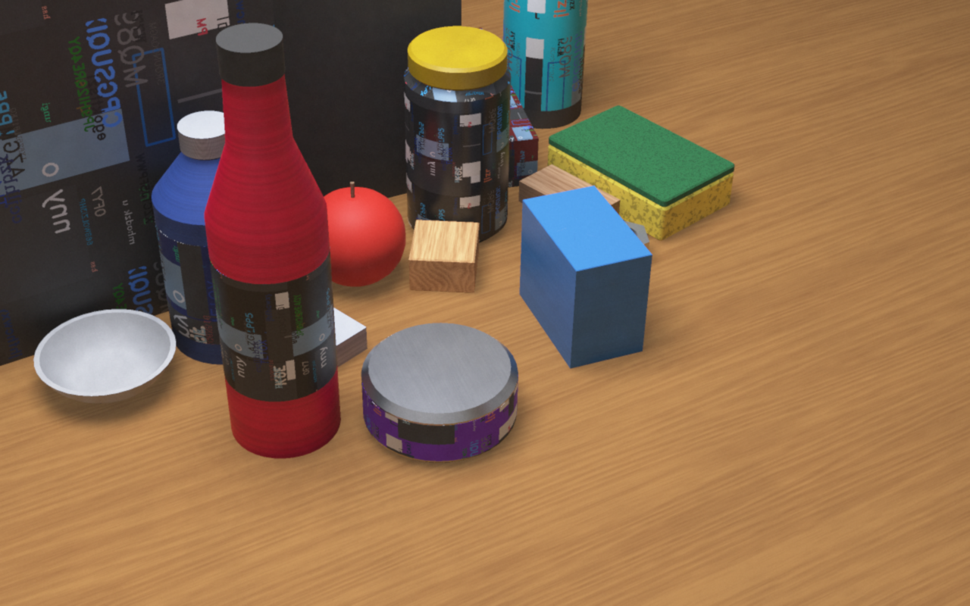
Input: What's the spatial distance between the bowl located at column 105, row 355 and point column 497, row 392? Answer in millimeters.
Output: 237 millimeters
Input: Please estimate how far the jar located at column 458, row 128 lies from the block located at column 584, row 276. Answer in millimeters.
Output: 140 millimeters
Input: At what distance from the camera does the bowl located at column 105, row 355 appear? Answer in millimeters.
Output: 809 millimeters
